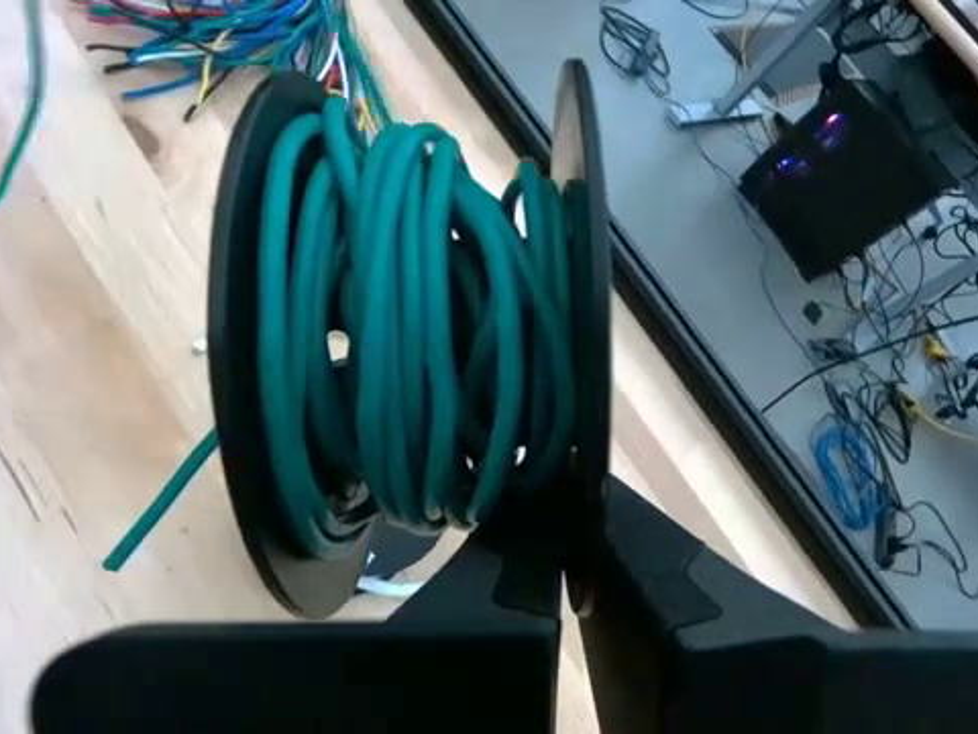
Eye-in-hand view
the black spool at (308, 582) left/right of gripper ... Left
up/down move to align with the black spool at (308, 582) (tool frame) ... 0.4 inches down
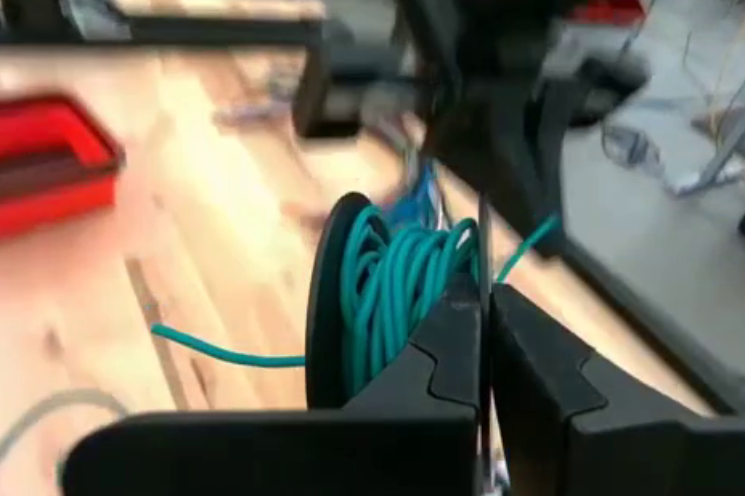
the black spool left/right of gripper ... Left
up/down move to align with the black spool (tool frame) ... 0.6 inches down
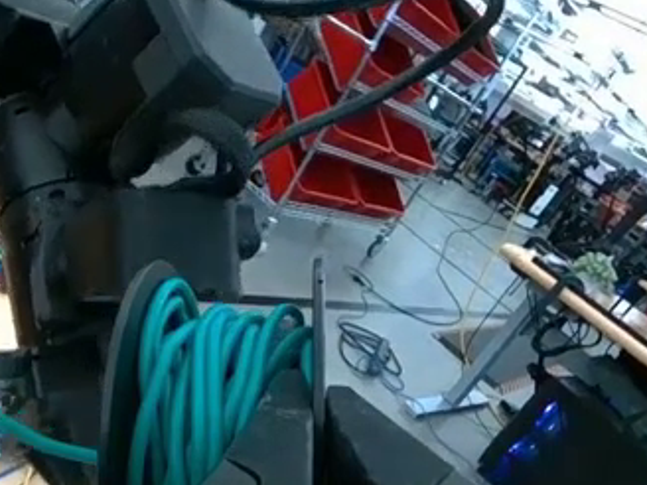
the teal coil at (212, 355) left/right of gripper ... Left
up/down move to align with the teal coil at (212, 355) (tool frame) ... 0.2 inches up
